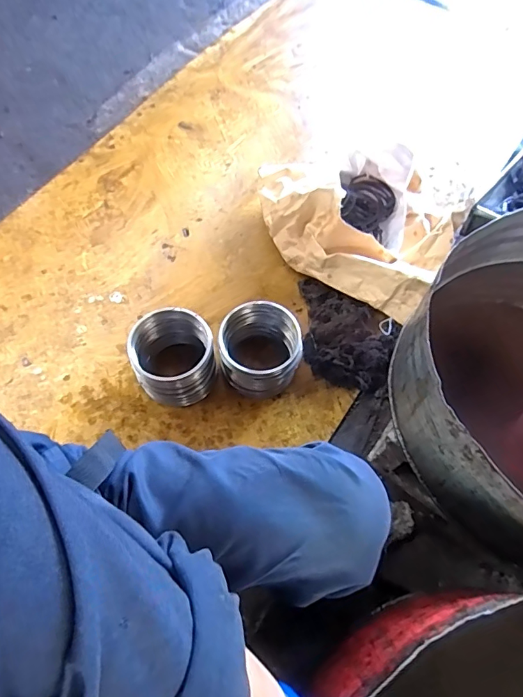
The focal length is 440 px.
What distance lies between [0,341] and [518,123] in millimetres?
1490

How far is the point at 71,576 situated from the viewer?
0.624 feet

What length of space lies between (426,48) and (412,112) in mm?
314

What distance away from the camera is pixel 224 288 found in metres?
1.077

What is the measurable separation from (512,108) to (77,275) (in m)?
1.300

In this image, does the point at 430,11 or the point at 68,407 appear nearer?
the point at 68,407

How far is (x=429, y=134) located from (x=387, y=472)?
0.949 metres

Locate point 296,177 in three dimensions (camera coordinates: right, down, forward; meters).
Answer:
(0.082, -0.403, 1.049)

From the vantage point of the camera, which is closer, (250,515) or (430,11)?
(250,515)

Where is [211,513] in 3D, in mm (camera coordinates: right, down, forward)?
(-46, 152, 410)

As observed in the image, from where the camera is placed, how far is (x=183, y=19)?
143.7 cm

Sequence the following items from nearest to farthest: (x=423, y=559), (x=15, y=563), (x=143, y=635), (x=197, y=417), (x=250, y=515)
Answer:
1. (x=15, y=563)
2. (x=143, y=635)
3. (x=250, y=515)
4. (x=423, y=559)
5. (x=197, y=417)

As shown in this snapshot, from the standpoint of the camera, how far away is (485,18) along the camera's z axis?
1482 millimetres

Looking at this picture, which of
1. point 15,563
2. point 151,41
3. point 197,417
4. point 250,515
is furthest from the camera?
point 151,41

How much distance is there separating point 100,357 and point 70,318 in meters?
0.131

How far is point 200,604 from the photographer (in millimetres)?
269

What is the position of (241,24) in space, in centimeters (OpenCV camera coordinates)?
(-6.5, -105.0, 144.2)

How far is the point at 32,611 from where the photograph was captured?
177 millimetres

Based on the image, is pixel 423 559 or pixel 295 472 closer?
pixel 295 472

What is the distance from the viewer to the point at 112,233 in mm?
1151

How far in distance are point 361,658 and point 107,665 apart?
0.406 meters

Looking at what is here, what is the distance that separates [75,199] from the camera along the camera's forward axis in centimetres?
120.6

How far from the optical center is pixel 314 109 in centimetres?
130.5
